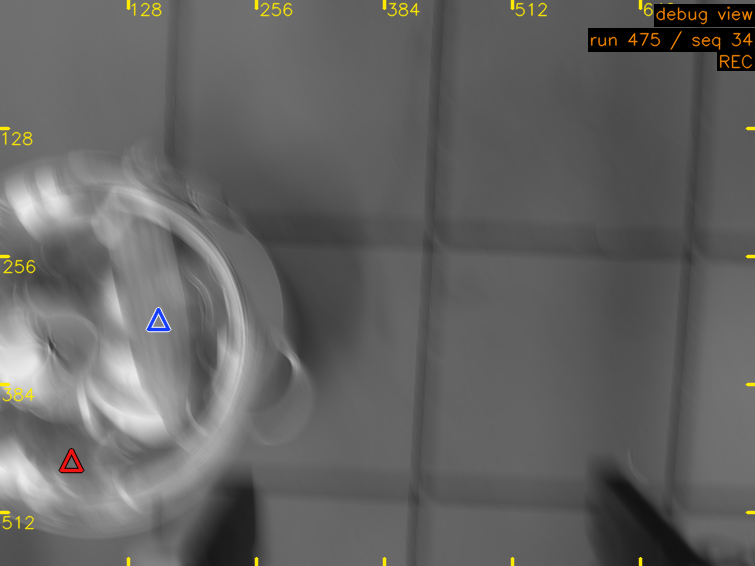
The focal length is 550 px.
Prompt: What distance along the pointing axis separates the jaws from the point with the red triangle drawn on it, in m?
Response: That'd be 0.25 m.

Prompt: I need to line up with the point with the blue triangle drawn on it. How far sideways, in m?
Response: Maybe 0.18 m left.

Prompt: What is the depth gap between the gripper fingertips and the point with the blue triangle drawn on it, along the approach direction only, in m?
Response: Around 0.26 m to go.

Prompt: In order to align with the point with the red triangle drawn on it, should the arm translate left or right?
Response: Going by the photo, left.

